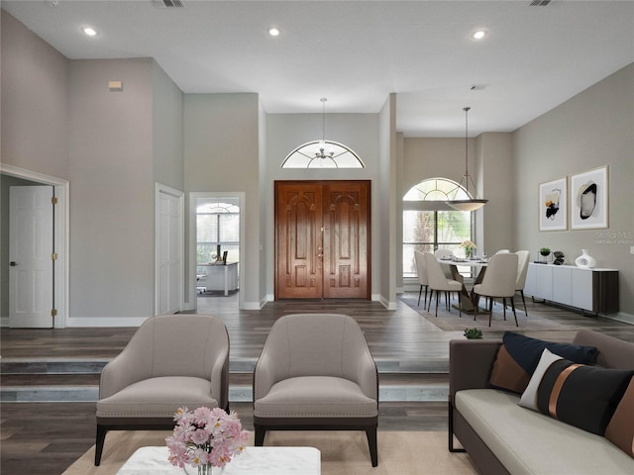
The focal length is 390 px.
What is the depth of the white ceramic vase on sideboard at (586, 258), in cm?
585.9
